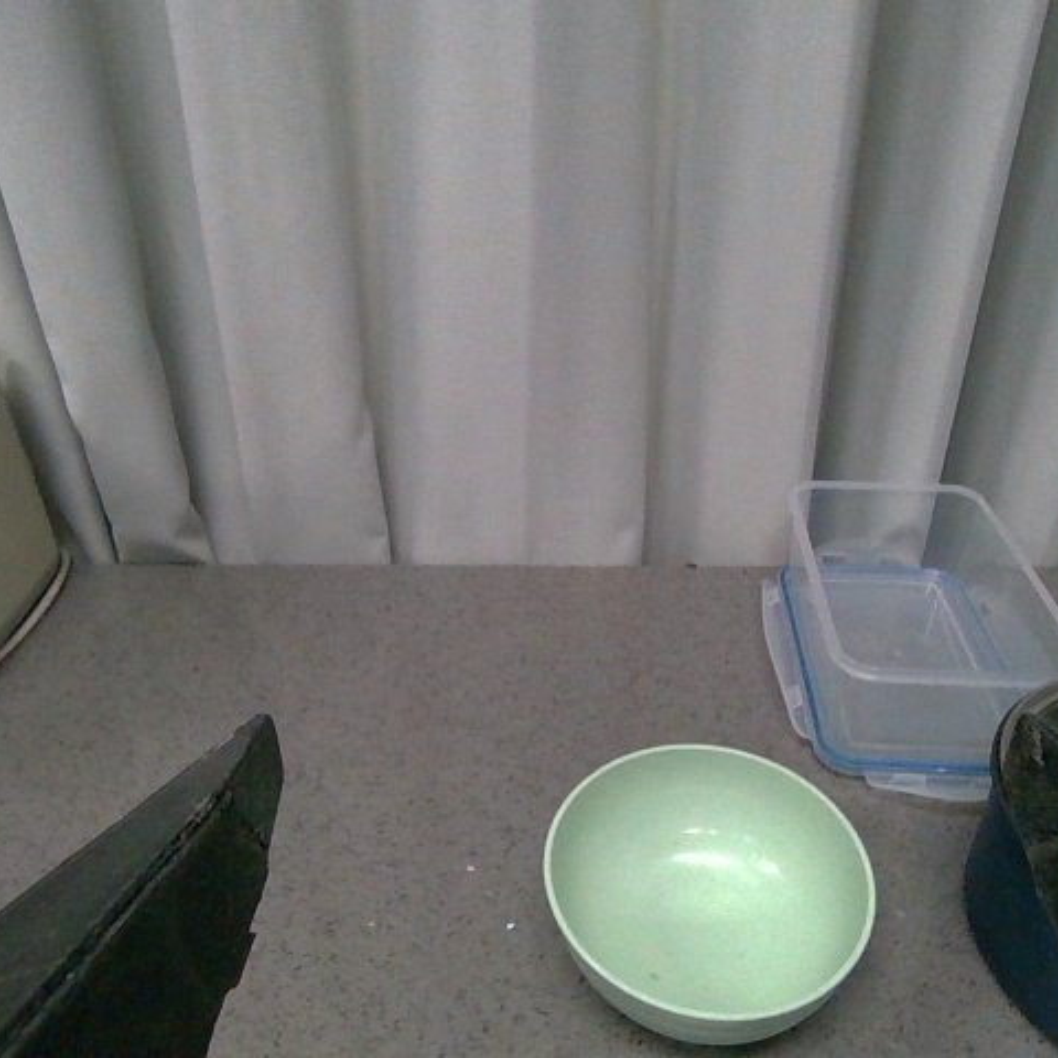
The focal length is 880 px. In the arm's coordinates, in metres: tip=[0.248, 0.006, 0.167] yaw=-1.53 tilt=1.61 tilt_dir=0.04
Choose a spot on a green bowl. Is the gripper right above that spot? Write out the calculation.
Green bowl: at (708, 889)
Spot straight below the gripper: below the image
Offset right in the image ≈ 0.056 m
Offset up in the image ≈ 0.209 m
Image right, in the arm's axes = (cos(yaw), sin(yaw)) = (cos(-1.53), sin(-1.53)) = (0.041, -0.999)
Image up, in the arm's axes = (-sin(yaw), cos(yaw)) = (0.999, 0.041)
Move = offset right · image right + offset up · image up = 0.056 · (0.041, -0.999) + 0.209 · (0.999, 0.041) = (0.211, -0.047) m
Goal = tip + move = (0.248, 0.006) + (0.211, -0.047) = (0.459, -0.041) m
Length of the move = √(0.211² + (-0.047)²) = 0.216 m
Lined up (within 0.02 m)? 0.216 ≥ 0.02, so no
